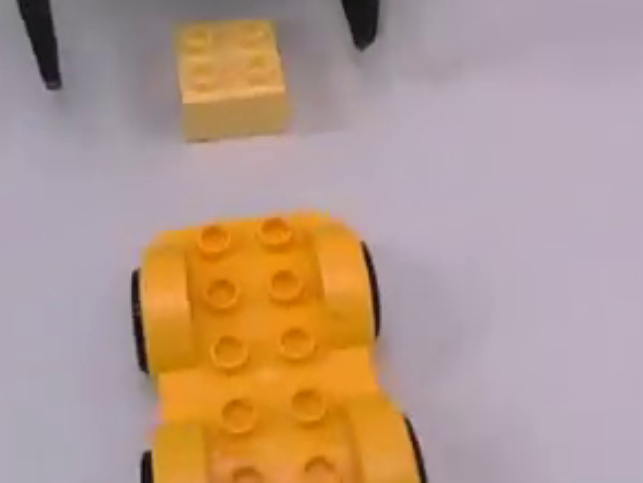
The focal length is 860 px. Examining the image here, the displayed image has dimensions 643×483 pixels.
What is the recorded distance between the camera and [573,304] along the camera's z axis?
0.246 metres

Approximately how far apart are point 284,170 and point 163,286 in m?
0.074

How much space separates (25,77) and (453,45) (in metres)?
0.148

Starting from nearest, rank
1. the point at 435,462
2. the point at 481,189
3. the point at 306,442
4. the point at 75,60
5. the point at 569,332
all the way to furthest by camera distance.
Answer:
the point at 306,442
the point at 435,462
the point at 569,332
the point at 481,189
the point at 75,60

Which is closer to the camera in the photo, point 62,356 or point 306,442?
point 306,442

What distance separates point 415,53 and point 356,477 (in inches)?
6.21

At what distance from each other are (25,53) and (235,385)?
0.508 feet

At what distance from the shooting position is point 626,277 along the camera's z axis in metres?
0.251

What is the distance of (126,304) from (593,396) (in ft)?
0.416

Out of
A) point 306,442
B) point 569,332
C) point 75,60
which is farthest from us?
point 75,60

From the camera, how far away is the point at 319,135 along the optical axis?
0.275 metres

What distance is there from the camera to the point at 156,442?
0.189 meters

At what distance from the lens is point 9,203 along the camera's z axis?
25.7 centimetres

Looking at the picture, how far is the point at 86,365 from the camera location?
23.0 centimetres

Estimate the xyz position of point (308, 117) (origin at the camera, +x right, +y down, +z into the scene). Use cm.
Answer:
(-0.5, -4.1, 27.9)

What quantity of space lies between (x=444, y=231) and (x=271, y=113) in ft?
0.211

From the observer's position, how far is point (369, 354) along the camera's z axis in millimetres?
213

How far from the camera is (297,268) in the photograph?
0.222 meters

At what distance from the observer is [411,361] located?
0.770 feet

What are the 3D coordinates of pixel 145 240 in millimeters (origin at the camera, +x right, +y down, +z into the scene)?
(-52, 0, 251)

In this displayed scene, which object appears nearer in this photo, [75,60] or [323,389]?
[323,389]

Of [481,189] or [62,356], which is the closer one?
[62,356]

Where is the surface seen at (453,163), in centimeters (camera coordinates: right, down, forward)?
(4.1, -2.5, 27.1)
